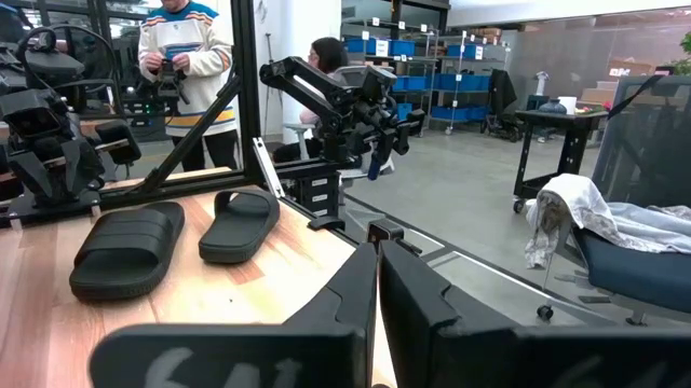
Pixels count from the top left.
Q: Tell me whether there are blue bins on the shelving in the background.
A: Yes, there are.
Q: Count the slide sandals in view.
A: Two sandals
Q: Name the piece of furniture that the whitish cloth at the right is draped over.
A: The whitish cloth is draped over an office chair.
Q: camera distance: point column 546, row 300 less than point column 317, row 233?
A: nope
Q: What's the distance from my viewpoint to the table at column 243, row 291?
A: around 43 cm
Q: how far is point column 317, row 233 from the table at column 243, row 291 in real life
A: around 19 cm
